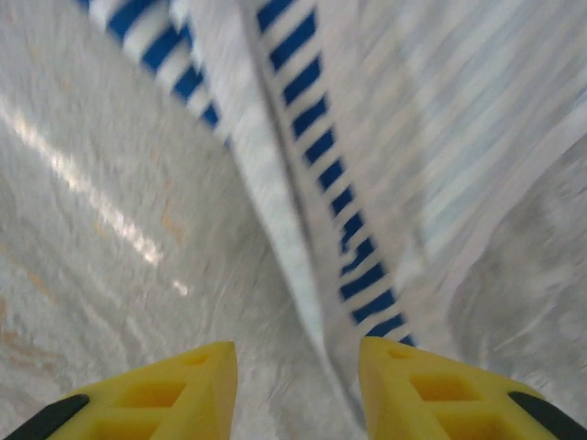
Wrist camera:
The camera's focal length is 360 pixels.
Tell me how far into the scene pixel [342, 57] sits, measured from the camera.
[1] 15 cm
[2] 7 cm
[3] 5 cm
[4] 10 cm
4
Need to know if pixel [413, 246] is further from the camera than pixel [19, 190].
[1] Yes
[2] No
1
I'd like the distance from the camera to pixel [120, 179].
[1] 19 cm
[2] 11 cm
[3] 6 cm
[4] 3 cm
2
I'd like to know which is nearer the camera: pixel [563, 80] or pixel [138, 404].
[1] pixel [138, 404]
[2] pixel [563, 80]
1
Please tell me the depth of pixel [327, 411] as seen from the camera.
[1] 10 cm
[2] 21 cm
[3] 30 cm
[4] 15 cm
4
